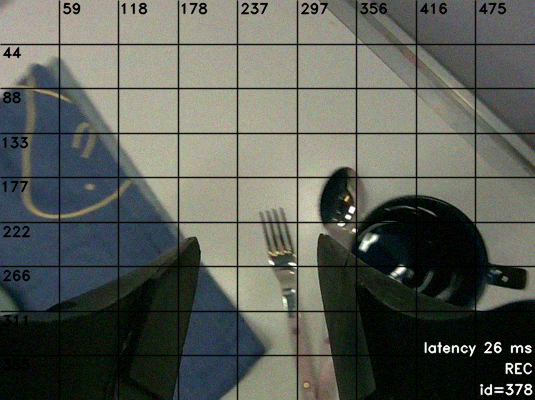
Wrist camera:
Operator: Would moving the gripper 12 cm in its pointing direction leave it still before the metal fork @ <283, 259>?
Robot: Nope.
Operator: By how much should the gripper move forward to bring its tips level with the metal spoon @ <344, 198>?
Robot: 10.9 cm.
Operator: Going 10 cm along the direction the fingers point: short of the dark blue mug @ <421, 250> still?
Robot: Nope.
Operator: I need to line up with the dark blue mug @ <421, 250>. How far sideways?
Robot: Right 13.8 cm.
